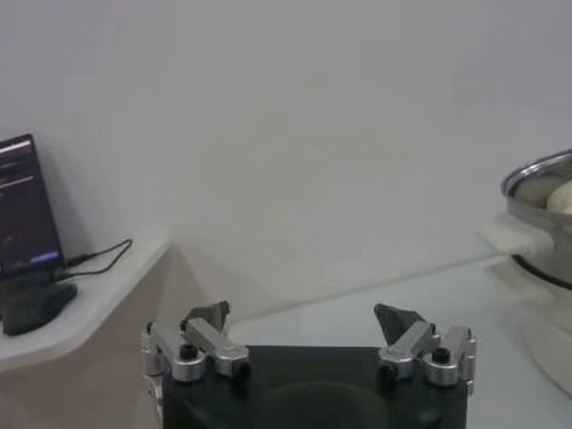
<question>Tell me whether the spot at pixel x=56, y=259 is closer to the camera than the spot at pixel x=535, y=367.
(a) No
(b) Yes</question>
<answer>(a)</answer>
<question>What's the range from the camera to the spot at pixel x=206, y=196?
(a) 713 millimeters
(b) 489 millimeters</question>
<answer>(a)</answer>
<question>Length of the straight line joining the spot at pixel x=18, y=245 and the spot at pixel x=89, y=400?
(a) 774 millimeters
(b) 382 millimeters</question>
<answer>(b)</answer>
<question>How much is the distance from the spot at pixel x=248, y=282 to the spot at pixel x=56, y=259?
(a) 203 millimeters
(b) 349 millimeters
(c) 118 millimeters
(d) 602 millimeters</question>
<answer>(b)</answer>
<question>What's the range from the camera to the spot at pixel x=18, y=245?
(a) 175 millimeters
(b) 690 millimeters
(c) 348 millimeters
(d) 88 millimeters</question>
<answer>(b)</answer>
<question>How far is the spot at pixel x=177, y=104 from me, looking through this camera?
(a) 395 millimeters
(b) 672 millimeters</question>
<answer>(b)</answer>
